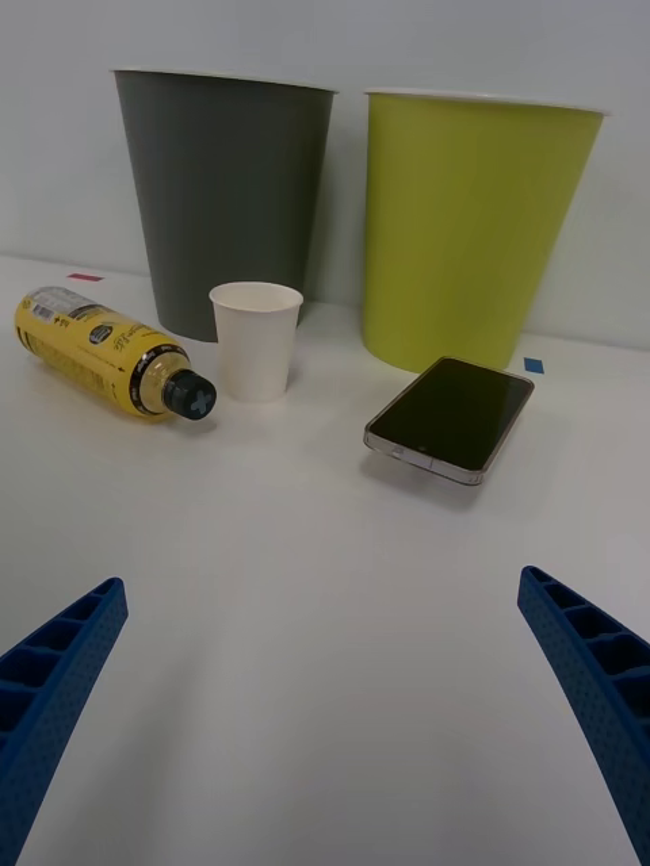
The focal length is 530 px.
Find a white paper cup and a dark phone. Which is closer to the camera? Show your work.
White paper cup: pixel (257, 338), depth ≈ 39.9 cm
Dark phone: pixel (451, 417), depth ≈ 36.1 cm
Compare the depths: 36.1 < 39.9
Closer: dark phone
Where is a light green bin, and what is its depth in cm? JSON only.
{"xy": [474, 223], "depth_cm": 42.8}
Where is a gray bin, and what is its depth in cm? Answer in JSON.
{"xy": [224, 195], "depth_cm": 45.8}
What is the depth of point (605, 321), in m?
0.622
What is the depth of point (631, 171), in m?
0.537
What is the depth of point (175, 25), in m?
0.552
